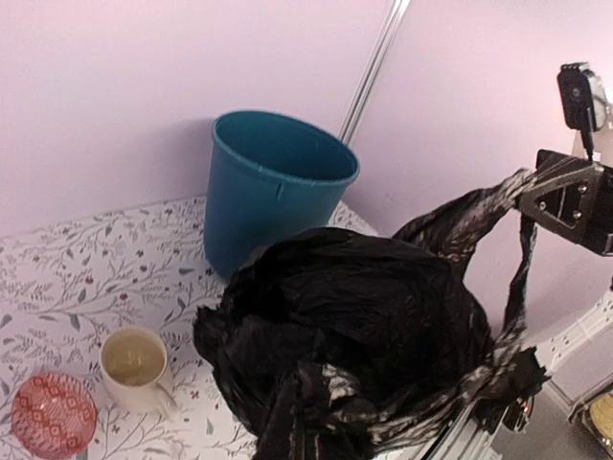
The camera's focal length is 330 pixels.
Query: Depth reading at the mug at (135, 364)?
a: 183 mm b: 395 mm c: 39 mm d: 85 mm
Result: b
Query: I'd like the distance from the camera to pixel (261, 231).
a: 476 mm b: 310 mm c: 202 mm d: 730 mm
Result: a
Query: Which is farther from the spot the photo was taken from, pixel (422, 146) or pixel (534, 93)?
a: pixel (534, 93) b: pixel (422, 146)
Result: b
